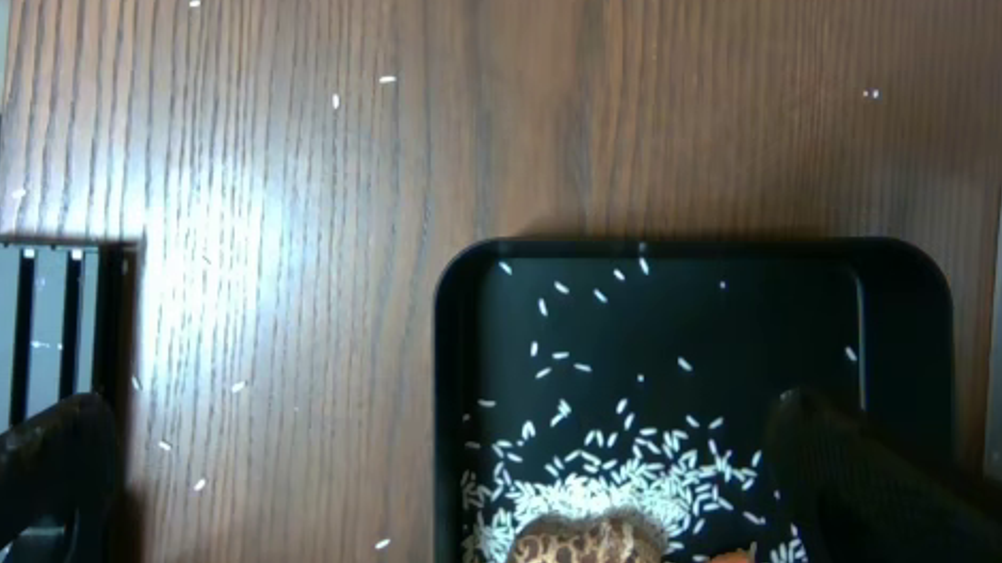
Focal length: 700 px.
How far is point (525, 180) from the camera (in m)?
0.294
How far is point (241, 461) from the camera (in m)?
0.294
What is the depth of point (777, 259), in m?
0.286
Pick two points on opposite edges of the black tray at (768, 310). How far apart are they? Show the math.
Actual span ≈ 18.9 cm
Edge pixels: (435, 400), (951, 400)
Span in pixels = 951 − 435 = 516 px
